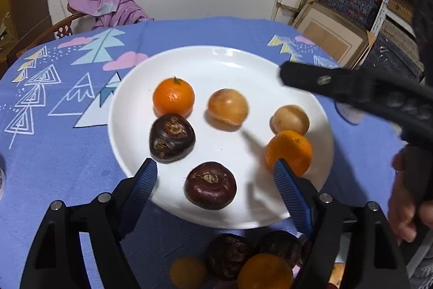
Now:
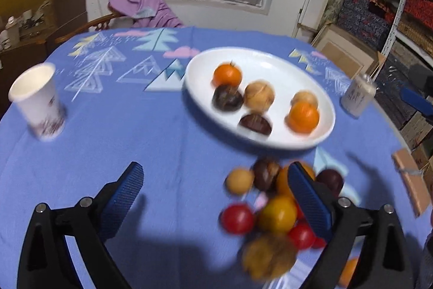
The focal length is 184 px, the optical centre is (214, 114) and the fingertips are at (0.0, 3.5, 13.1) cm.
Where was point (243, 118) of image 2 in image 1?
[192, 173]
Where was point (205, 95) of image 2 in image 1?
[143, 131]
